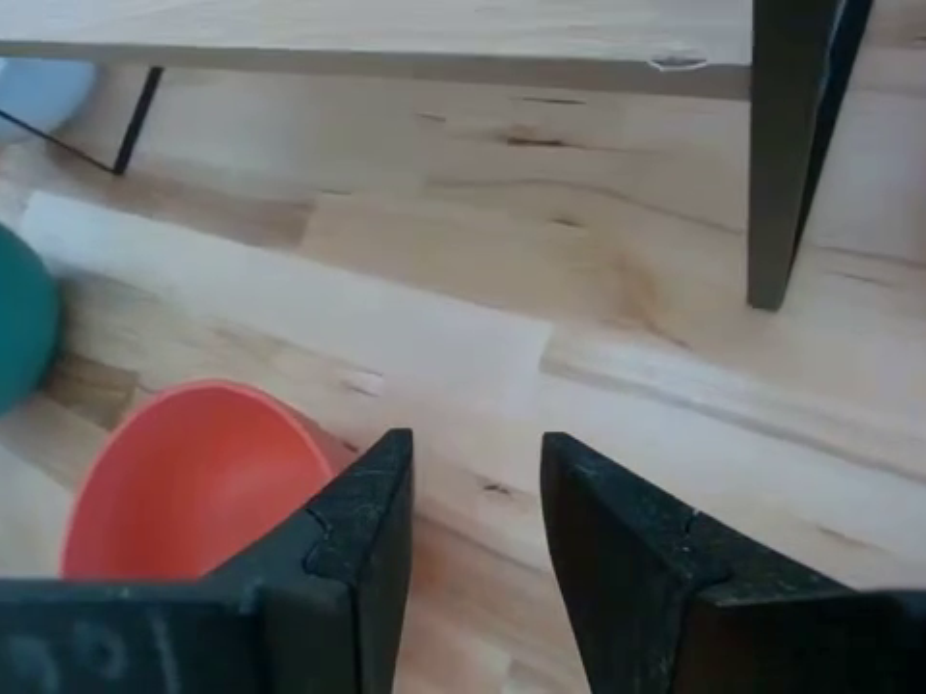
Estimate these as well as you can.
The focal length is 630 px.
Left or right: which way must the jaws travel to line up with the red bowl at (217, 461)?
Left, judging by the image.
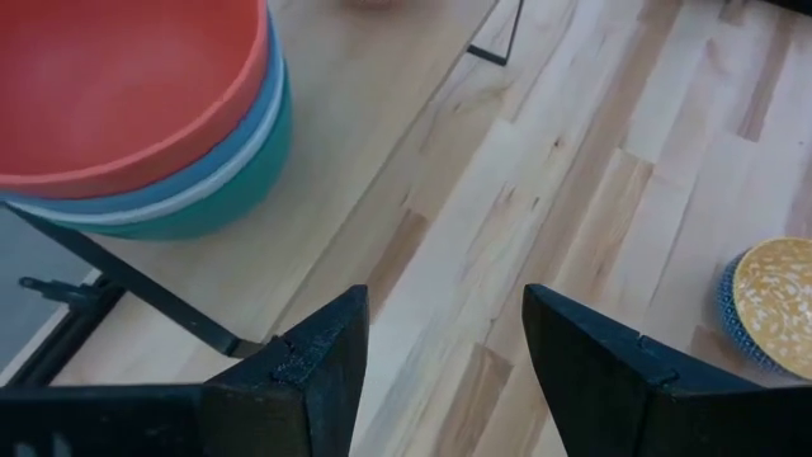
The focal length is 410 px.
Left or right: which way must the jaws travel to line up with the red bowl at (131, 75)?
Left, judging by the image.
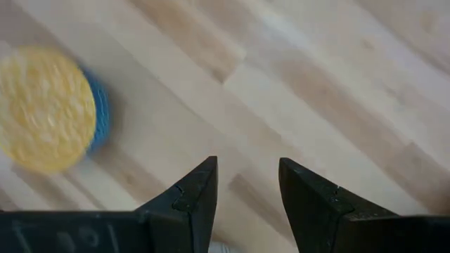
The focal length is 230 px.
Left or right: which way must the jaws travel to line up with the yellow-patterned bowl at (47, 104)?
Left, judging by the image.
